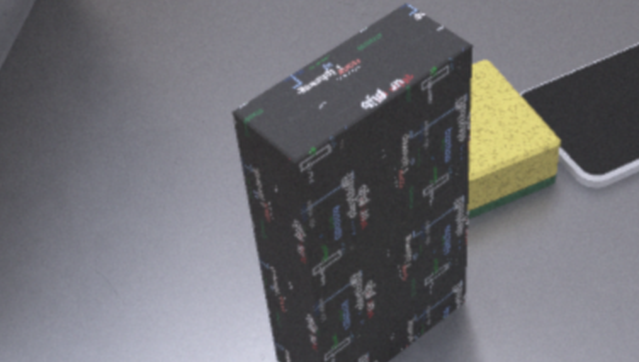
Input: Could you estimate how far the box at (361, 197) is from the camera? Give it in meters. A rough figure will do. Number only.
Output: 0.45
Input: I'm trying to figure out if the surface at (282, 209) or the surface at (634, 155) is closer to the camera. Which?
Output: surface at (282, 209)
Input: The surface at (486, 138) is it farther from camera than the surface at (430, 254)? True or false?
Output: True
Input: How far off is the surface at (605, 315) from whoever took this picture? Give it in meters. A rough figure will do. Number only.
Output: 0.55
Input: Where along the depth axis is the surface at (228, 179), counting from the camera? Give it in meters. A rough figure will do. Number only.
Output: 0.63
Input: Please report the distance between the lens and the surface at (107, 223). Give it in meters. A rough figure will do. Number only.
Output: 0.61
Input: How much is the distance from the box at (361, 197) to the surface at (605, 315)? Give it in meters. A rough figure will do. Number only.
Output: 0.16
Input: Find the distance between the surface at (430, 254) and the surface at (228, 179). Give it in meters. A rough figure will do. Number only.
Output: 0.15
